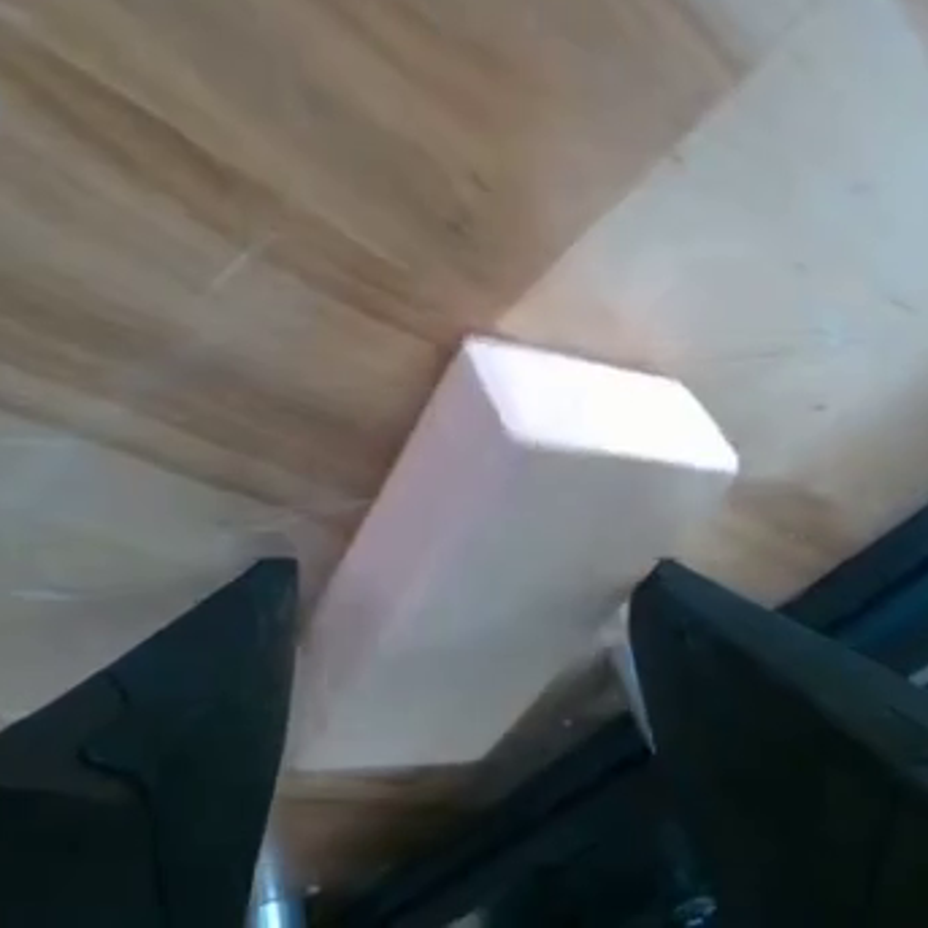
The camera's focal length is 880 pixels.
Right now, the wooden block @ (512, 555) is 1.8 cm from the gripper tips.
